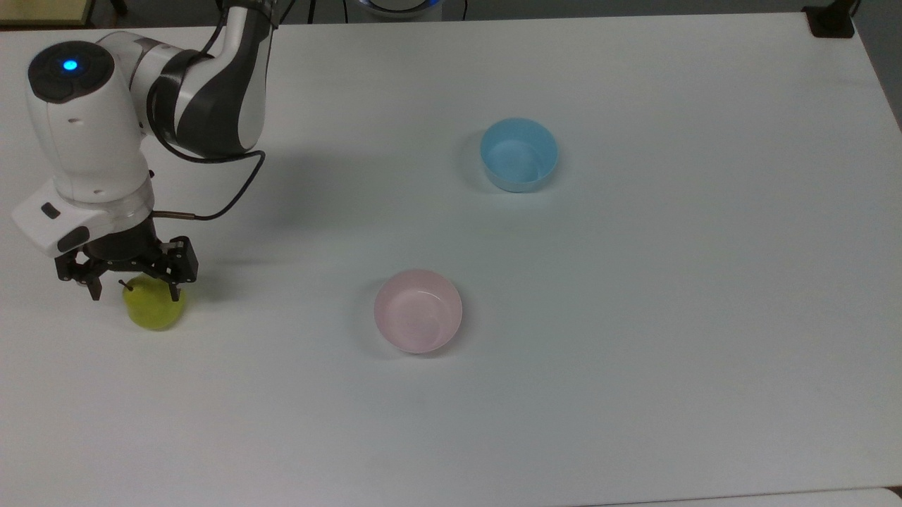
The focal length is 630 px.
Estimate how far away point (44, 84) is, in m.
0.526
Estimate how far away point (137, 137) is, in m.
0.599
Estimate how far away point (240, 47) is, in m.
0.622
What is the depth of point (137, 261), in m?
0.726
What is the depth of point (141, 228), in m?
0.678
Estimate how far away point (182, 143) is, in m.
0.635
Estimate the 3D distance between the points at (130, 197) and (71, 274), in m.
0.186
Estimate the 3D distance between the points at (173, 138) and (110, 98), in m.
0.093
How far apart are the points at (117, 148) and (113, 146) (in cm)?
0.4
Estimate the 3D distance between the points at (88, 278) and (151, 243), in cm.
10.8
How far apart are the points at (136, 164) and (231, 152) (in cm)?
9.0
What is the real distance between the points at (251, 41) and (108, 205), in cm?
21.4
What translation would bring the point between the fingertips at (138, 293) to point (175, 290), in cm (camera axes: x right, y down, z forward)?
5.3, -0.5, -1.5
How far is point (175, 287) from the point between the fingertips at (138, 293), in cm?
5.9
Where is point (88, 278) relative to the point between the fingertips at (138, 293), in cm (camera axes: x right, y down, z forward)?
-3.2, -2.2, -5.6
